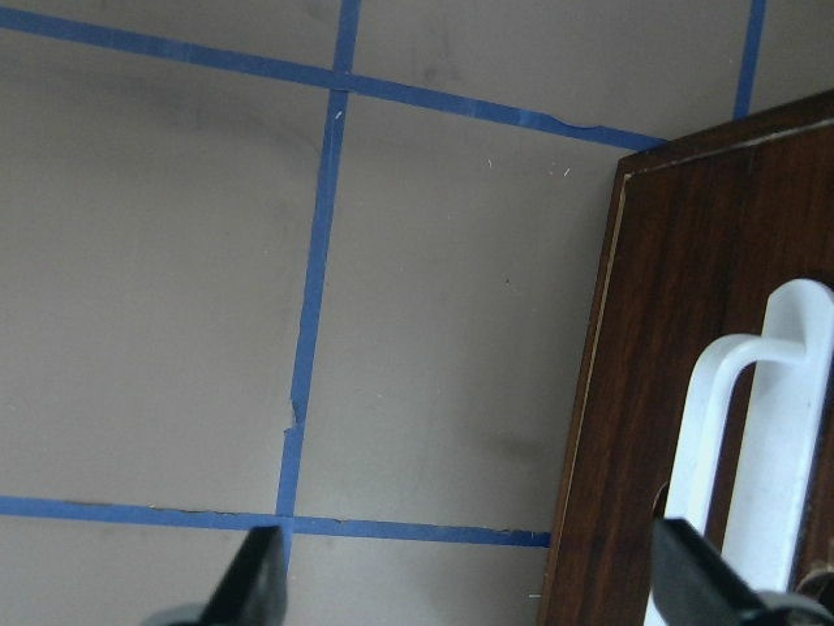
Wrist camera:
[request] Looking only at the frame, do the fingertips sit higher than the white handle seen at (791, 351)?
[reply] No.
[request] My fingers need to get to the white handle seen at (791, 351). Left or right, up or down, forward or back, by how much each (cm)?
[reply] Right by 10.8 cm, up by 4.3 cm and forward by 3.8 cm.
